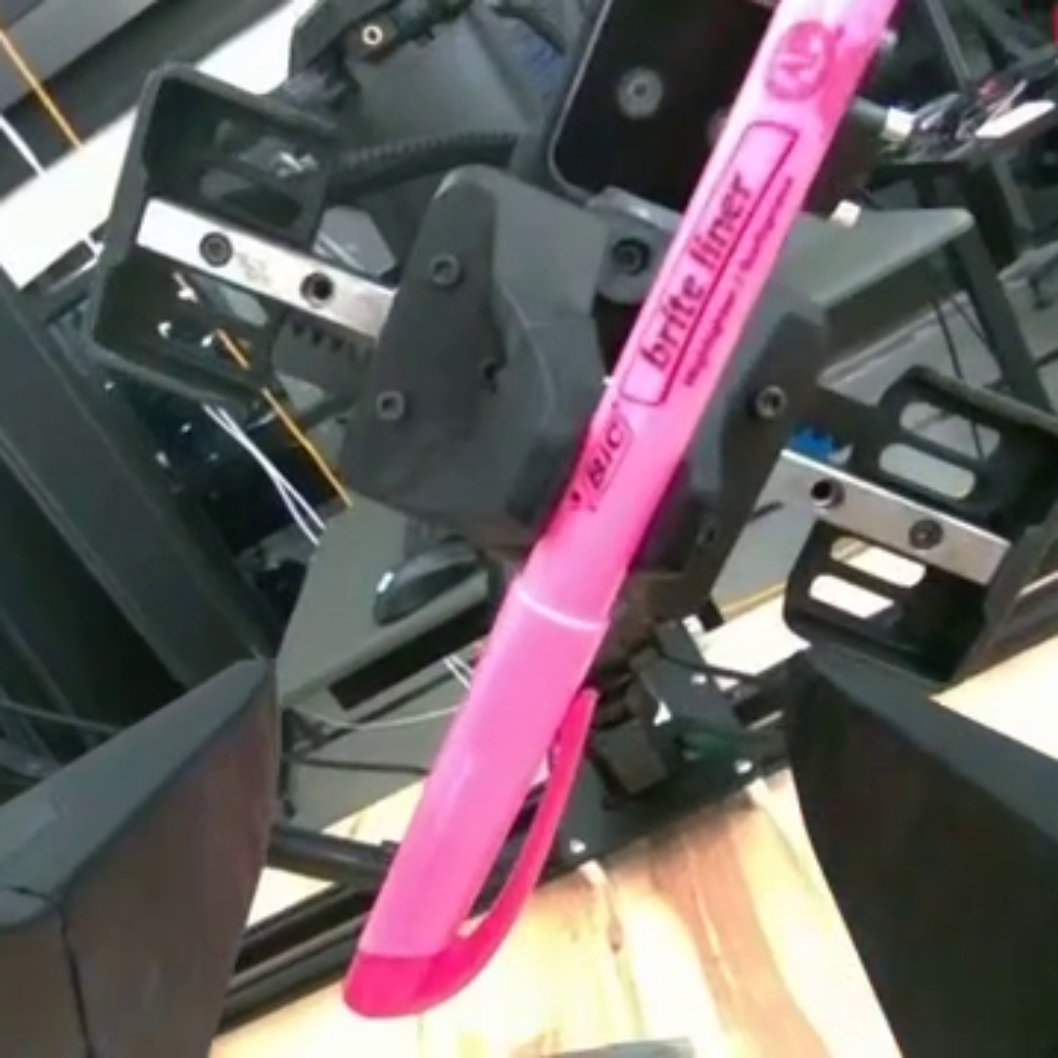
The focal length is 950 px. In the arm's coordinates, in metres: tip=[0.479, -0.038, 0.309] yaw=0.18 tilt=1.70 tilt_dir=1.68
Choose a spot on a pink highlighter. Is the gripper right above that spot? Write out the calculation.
Pink highlighter: at (630, 468)
Going straight down, the gripper lands at: (546, 714)
Offset right in the picture ≈ 0.022 m
Offset up in the picture ≈ -0.010 m (measured in the arm's xy plane; from this camera angle, the point appears above the landing spot)
Picture right, in the arm's axes = (cos(yaw), sin(yaw)) = (cos(0.18), sin(0.18)) = (0.984, 0.179)
Picture up, in the arm's axes = (-sin(yaw), cos(yaw)) = (-0.179, 0.984)
Move = offset right * picture right + offset up * picture up = 0.022 * (0.984, 0.179) + (-0.010) * (-0.179, 0.984) = (0.023, -0.006) m
Goal = tip + move = (0.479, -0.038) + (0.023, -0.006) = (0.502, -0.044) m
Length of the move = sqrt(0.023^2 + (-0.006)^2) = 0.024 m
Lined up (within 0.02 m)? 0.024 >= 0.02, so no
